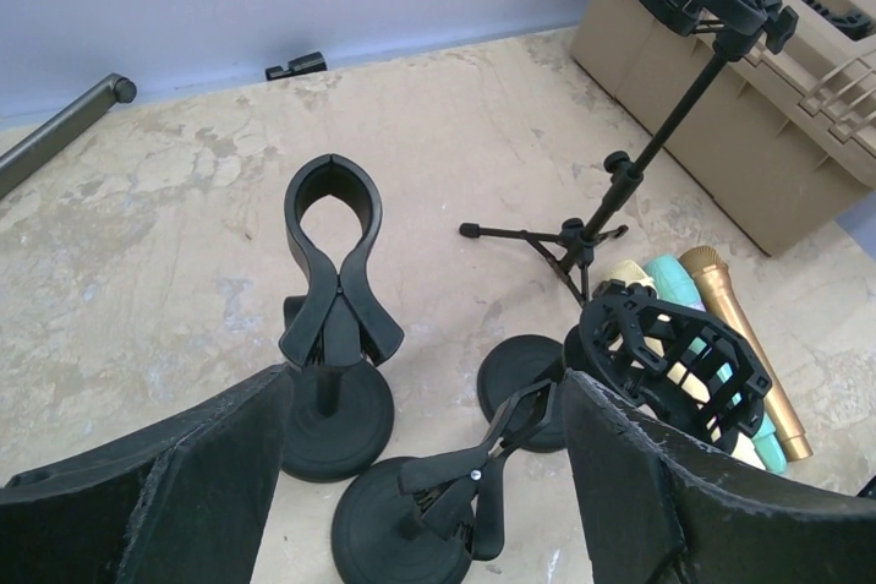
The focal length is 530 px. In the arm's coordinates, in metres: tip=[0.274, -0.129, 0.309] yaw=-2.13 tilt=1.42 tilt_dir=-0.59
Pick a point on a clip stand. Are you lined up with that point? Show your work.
Clip stand: pixel (341, 338)
Going straight down, the gripper lands at: (367, 537)
Gap right in the image ≈ -0.027 m
Gap up in the image ≈ 0.048 m
Image right, in the arm's axes = (cos(yaw), sin(yaw)) = (cos(-2.13), sin(-2.13)) = (-0.531, -0.848)
Image up, in the arm's axes = (-sin(yaw), cos(yaw)) = (0.848, -0.531)
Move = gap right × image right + gap up × image up = -0.027 × (-0.531, -0.848) + 0.048 × (0.848, -0.531) = (0.055, -0.003) m
Target = tip + move = (0.274, -0.129) + (0.055, -0.003) = (0.329, -0.132) m
Distance to move = √(0.055² + (-0.003)²) = 0.055 m
Lined up (within 0.02 m)? 0.055 ≥ 0.02, so no
